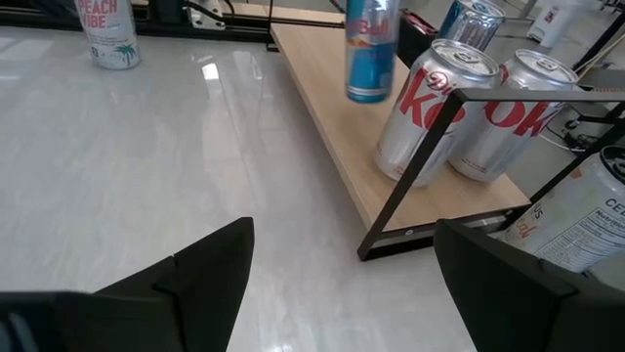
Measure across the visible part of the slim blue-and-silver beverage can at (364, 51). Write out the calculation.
Real size ≈ 5.2 cm
Endpoints: (346, 51), (395, 51)
Size in the image = 395 - 346 = 49 px
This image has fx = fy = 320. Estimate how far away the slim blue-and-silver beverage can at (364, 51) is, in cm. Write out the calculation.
Distance = focal length × real size / size in the image = 320 × 5.2 / 49 = 34.0 cm
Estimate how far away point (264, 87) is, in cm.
48.9
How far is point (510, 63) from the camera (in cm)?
27.6
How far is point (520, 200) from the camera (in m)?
0.346
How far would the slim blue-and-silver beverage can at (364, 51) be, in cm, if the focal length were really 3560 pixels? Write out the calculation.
Distance = focal length × real size / size in the image = 3560 × 5.2 / 49 = 377.8 cm
